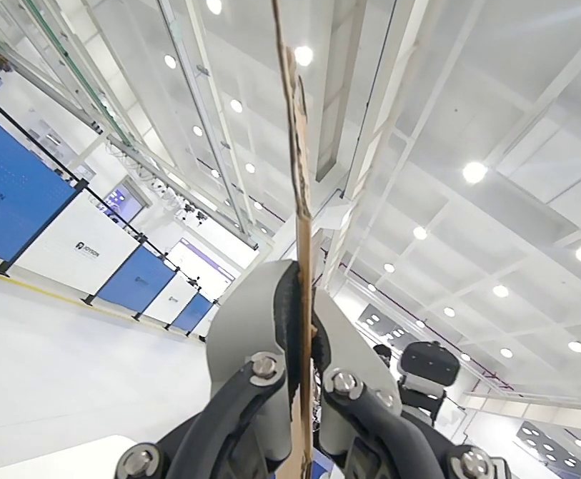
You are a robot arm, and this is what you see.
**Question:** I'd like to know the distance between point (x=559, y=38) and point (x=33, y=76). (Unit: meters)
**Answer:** 6.140 meters

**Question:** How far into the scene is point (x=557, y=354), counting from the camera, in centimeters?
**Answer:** 475.4 centimeters

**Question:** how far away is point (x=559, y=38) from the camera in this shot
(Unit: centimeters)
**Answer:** 232.1 centimeters

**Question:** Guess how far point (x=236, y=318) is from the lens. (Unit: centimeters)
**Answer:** 10.5 centimeters

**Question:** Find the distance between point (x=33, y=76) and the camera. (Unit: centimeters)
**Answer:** 509.4 centimeters

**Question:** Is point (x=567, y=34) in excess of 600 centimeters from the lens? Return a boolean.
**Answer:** false

